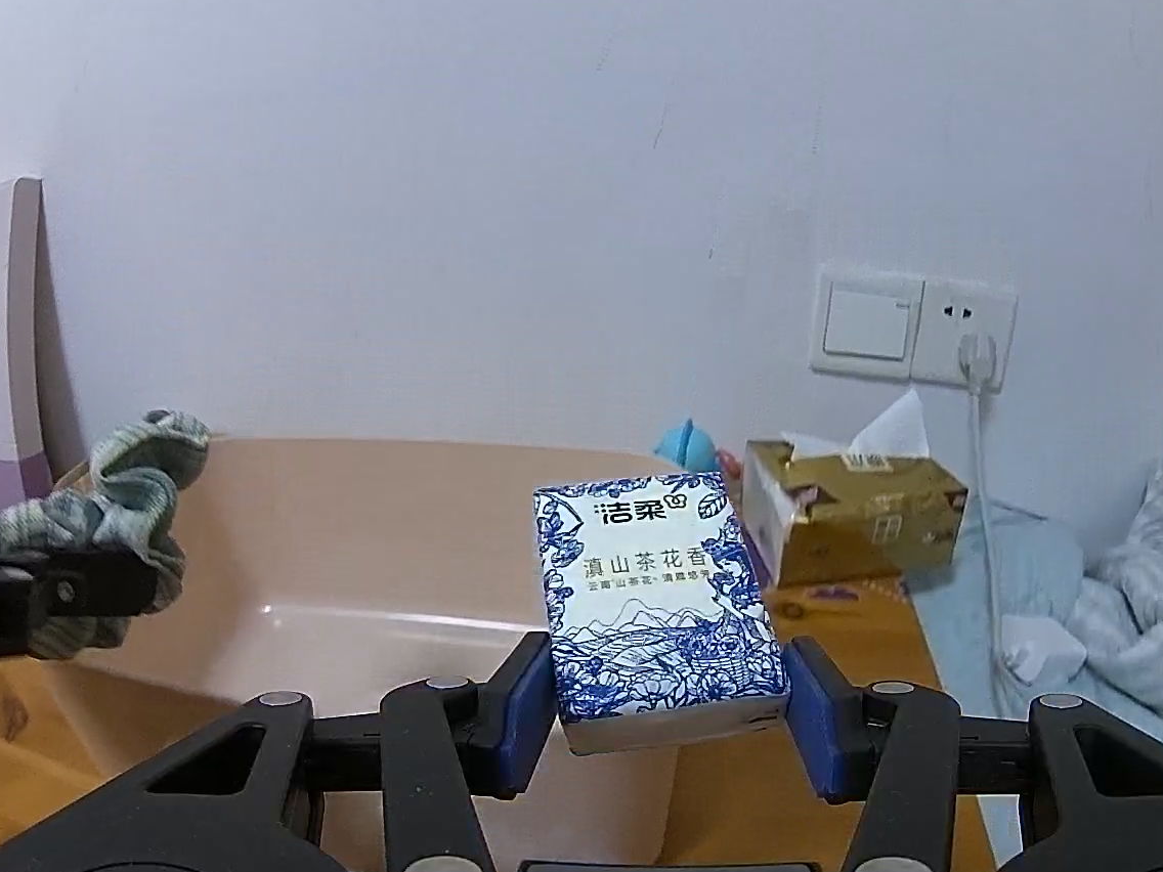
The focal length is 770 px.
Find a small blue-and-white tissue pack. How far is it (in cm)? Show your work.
Pixel: (655, 601)
Endpoints: (548, 623), (760, 596)
Size in the image = √((760 − 548)² + (623 − 596)²) = 214 px
True size ≈ 4.0 cm
Depth = focal length × true size / size in the image = 770 × 4.0 / 214 = 14.4 cm
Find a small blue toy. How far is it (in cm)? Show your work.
Pixel: (689, 441)
Endpoints: (667, 432), (715, 474)
Size in the image = √((715 − 667)² + (474 − 432)²) = 64 px
True size ≈ 4.7 cm
Depth = focal length × true size / size in the image = 770 × 4.7 / 64 = 56.5 cm
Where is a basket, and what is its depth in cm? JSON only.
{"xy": [351, 575], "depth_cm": 42.3}
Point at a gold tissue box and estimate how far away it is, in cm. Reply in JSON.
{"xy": [855, 519], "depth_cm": 47.3}
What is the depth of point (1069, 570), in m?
0.566
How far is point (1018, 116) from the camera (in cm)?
51.8
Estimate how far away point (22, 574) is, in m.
0.148
